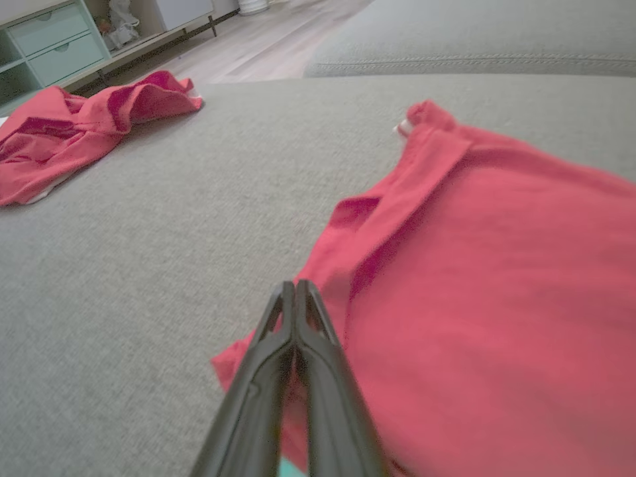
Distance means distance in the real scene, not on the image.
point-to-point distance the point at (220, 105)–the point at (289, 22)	102.2 inches
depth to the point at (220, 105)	12.4 inches
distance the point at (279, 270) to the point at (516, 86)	8.8 inches
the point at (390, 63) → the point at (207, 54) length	85.0 inches
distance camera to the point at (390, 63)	18.5 inches
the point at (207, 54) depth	86.6 inches
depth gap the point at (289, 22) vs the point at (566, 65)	81.9 inches
